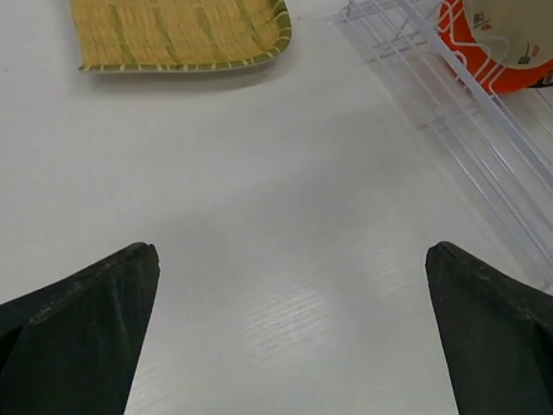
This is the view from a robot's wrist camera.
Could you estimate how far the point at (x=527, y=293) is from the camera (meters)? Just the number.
0.096
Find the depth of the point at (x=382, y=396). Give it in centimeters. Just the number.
38.7
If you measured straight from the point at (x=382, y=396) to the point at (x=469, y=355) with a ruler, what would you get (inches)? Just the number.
11.9
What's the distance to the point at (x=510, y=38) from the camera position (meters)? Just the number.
0.469
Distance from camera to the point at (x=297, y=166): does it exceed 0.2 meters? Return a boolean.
true
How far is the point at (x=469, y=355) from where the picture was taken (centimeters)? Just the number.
11.2
